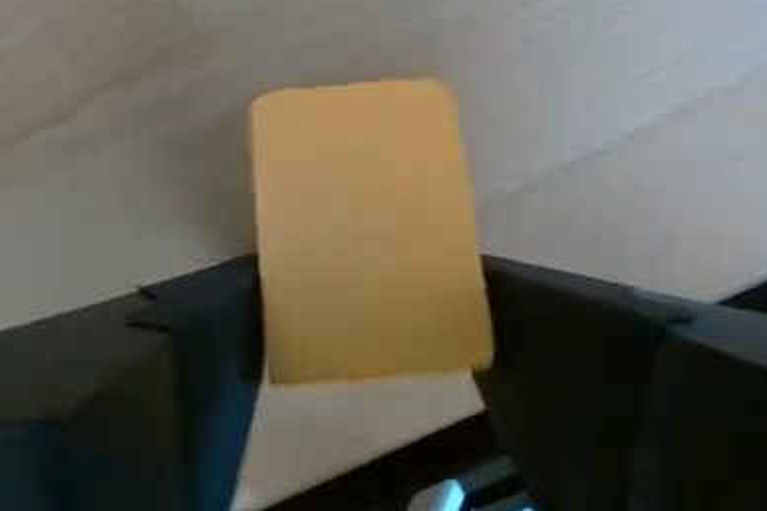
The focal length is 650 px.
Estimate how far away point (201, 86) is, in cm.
9.5
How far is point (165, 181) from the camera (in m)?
0.10
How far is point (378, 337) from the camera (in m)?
0.09
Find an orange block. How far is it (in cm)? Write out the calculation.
Location: (366, 217)
Endpoints: (357, 84), (382, 378)
Apparent size = √((382 − 357)² + (378 − 84)²) = 295 px
Real size ≈ 4.1 cm
Depth = focal length × real size ÷ apparent size = 650 × 4.1 ÷ 295 = 9.0 cm
